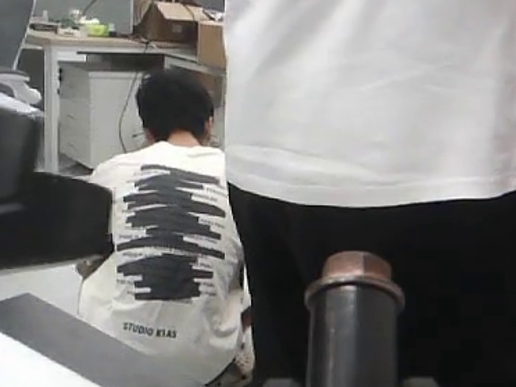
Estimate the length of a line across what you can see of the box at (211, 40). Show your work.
Actual size ≈ 22.5 cm
Opposite edges: (211, 21), (211, 67)
Size in pixels = 67 − 21 = 46 px
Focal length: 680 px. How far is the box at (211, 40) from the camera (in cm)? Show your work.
Distance = focal length × actual size / size in pixels = 680 × 22.5 / 46 = 332.6 cm
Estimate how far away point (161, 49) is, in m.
3.60
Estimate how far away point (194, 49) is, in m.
3.65
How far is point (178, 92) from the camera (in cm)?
175.1
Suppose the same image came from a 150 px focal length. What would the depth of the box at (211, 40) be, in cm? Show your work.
Distance = focal length × actual size / size in pixels = 150 × 22.5 / 46 = 73.4 cm
